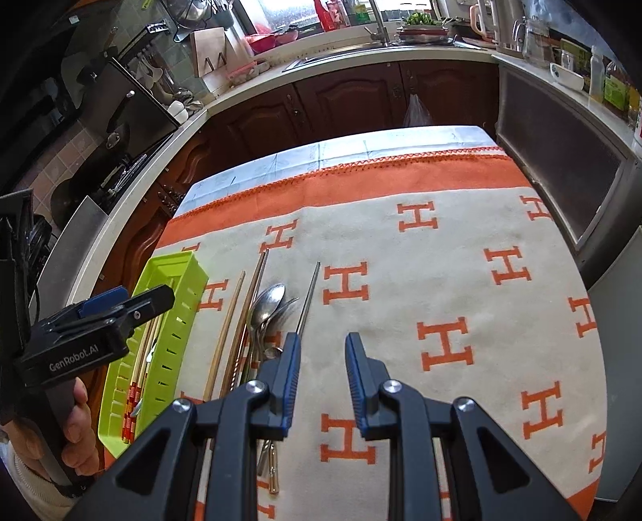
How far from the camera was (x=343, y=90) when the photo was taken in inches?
25.91

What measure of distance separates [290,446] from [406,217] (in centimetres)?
26.7

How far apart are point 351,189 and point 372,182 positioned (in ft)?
0.102

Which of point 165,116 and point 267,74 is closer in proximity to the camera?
point 165,116

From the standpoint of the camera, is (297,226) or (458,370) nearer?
(458,370)

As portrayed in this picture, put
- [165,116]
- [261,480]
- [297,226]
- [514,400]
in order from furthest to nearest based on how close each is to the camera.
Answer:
1. [165,116]
2. [297,226]
3. [261,480]
4. [514,400]

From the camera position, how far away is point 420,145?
0.343 meters

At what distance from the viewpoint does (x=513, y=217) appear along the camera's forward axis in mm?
222

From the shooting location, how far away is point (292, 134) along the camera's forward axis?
0.818 m

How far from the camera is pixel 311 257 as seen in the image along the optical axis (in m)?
0.277

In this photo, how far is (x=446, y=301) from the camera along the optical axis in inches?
8.02

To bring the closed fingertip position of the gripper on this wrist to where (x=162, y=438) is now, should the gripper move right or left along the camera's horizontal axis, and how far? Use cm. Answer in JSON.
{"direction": "left", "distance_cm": 5.1}

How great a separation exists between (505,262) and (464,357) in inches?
4.37

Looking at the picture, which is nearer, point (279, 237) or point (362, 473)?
point (362, 473)

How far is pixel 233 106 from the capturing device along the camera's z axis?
704 mm

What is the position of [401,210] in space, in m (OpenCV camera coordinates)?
(0.095, -0.079, 0.275)

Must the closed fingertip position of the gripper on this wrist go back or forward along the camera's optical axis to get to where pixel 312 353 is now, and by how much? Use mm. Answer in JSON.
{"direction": "forward", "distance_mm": 88}

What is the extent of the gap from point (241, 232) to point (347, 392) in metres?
0.261

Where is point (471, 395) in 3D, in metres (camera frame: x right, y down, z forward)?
(0.120, 0.097, 0.154)

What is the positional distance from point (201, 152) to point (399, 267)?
2.692 feet

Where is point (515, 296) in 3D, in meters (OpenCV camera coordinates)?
(0.184, 0.019, 0.181)

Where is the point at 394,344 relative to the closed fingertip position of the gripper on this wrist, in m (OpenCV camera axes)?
(0.061, 0.022, 0.071)

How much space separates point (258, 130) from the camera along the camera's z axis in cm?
80.4

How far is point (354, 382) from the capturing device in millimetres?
88

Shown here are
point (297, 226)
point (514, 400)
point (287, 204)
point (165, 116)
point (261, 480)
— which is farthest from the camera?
point (165, 116)

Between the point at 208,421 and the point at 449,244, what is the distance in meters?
0.254

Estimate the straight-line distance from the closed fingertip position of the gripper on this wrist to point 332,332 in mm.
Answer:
96
